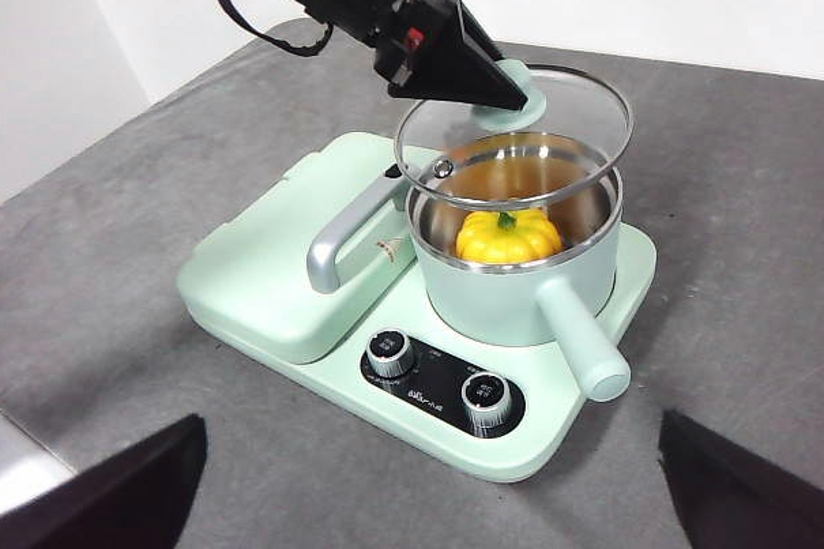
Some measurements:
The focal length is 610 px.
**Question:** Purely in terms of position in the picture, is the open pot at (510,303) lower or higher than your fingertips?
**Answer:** In the picture, the open pot at (510,303) appears higher than the fingertips.

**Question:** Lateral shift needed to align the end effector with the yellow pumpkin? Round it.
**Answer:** Something like 6 cm to the right.

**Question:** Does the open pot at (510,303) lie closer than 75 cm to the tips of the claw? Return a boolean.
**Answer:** True

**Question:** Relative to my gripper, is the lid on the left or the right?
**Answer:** Right!

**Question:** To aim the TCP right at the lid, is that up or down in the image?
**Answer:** Go up.

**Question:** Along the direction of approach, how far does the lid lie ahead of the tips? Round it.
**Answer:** The lid: 35 cm.

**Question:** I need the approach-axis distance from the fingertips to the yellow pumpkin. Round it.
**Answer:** Looks like 35 cm.

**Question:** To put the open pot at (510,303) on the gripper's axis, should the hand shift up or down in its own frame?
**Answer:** Move the gripper down.

